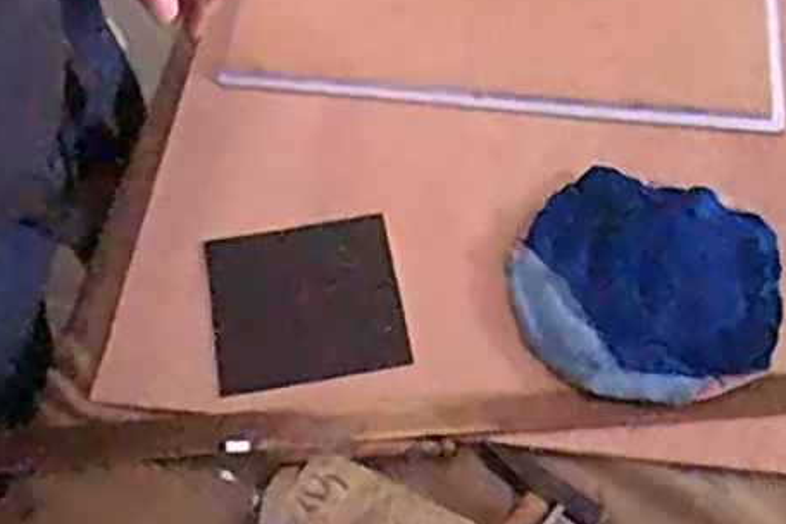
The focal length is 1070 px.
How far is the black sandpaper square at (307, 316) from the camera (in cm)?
63.6
